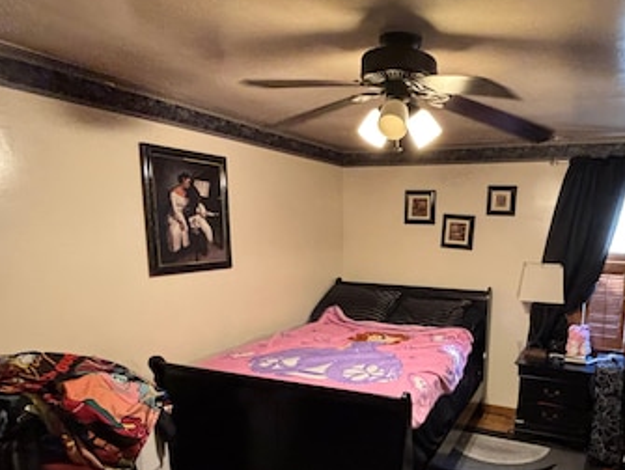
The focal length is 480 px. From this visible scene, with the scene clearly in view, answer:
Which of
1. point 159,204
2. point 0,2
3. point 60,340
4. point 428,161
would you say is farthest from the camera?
point 428,161

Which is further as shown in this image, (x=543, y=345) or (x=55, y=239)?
(x=543, y=345)

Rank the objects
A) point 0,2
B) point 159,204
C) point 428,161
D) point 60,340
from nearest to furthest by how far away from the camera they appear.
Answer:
point 0,2 < point 60,340 < point 159,204 < point 428,161

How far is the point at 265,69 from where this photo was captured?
2421 mm

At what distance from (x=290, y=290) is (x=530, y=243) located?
197 centimetres

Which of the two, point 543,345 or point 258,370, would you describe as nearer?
point 258,370

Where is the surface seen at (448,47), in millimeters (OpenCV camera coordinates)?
(537, -702, 1897)

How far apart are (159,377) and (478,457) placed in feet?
6.82

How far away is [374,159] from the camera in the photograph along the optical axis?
436cm

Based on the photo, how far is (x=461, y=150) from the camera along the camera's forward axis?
3.85m

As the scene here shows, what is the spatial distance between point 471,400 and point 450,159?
1.95 m

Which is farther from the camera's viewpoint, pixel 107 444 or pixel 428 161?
pixel 428 161

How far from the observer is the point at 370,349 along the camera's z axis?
3.13 metres

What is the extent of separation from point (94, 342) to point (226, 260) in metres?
0.98

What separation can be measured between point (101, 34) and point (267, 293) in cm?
202

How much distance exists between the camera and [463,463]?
2.90 m

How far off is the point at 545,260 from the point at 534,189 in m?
0.56

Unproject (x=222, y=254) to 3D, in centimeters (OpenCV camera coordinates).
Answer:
(-54, 16, 337)

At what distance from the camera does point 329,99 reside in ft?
9.63

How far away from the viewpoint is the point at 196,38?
83.1 inches

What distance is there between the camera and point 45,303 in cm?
251

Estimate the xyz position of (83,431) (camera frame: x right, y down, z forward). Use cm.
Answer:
(-89, 81, 207)

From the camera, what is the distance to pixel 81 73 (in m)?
2.68
